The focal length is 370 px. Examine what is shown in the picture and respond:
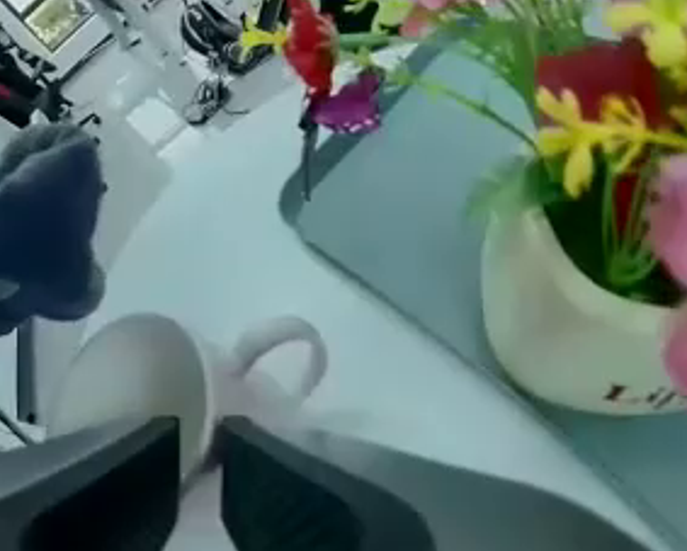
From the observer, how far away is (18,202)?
0.247 feet

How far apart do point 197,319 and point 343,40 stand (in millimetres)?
205

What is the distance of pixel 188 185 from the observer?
12.36 inches

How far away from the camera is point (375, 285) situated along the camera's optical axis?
8.32 inches

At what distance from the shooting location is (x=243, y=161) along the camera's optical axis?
304 millimetres

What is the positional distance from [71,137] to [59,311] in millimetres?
65

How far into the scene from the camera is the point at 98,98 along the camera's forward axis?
230.1 cm

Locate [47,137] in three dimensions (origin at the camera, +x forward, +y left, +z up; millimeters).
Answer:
(91, 97, 47)

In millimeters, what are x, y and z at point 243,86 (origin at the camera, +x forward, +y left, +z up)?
(1584, 425, 906)

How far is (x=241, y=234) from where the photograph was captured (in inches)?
10.41

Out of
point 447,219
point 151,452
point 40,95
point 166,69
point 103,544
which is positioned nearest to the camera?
point 103,544

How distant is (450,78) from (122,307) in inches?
12.44

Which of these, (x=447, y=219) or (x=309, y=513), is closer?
(x=309, y=513)

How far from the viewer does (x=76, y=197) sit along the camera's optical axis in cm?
9.0

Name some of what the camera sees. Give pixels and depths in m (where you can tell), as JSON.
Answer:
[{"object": "round white table", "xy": [224, 212], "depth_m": 0.282}, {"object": "white mug", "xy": [127, 389]}, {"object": "cream pot", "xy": [591, 309]}, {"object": "handle", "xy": [285, 345]}, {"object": "green tray", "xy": [416, 202], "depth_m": 0.230}]

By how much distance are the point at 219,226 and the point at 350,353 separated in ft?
0.480

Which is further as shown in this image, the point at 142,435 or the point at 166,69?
the point at 166,69

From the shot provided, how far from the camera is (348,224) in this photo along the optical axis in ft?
0.780
